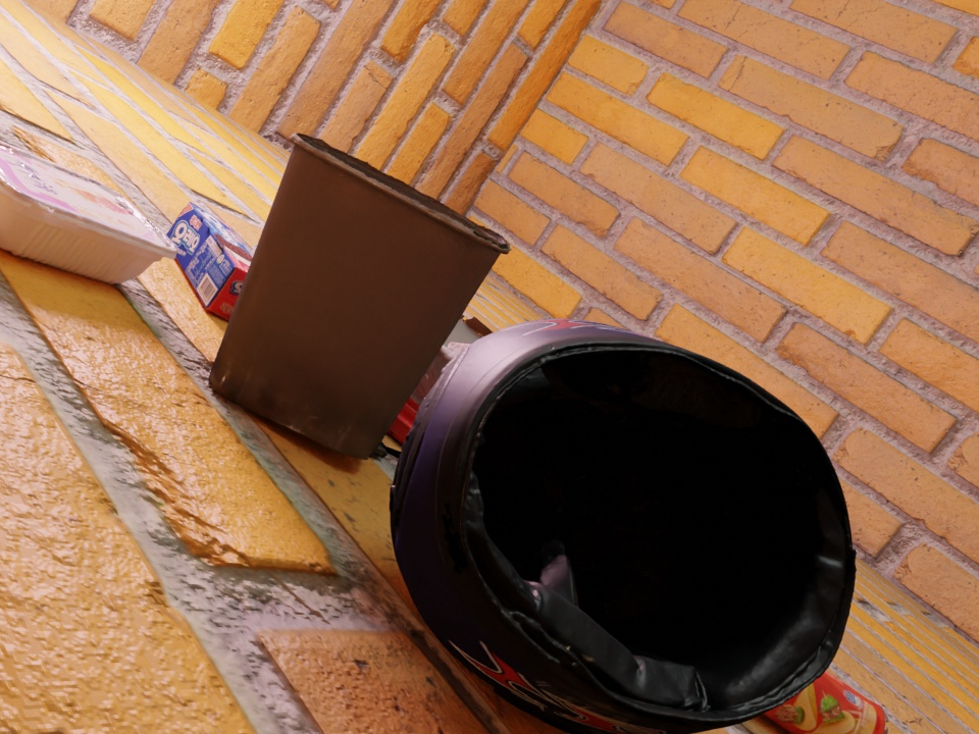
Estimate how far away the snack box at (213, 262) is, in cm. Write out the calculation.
Endpoints: (167, 231), (241, 289)
Real size ≈ 10.3 cm
Size in pixels = √((241 - 167)² + (289 - 231)²) = 94 px
Focal length ≈ 940 px
Depth = focal length · real size / size in pixels = 940 · 10.3 / 94 = 103.0 cm
